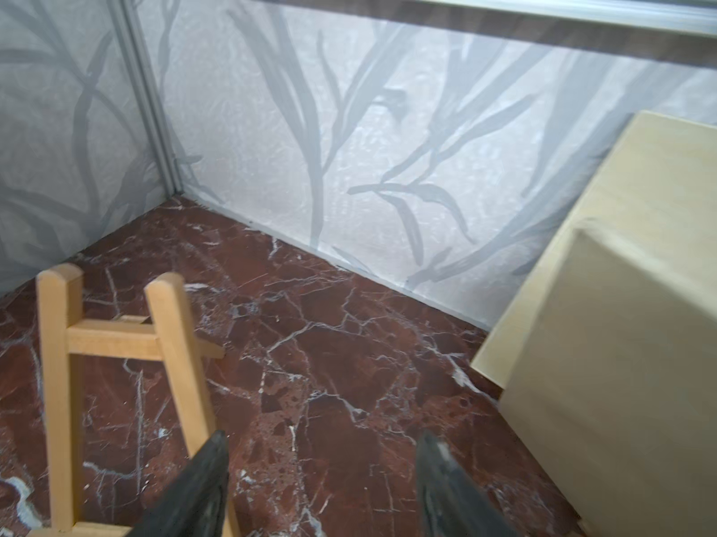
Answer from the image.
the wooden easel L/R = left
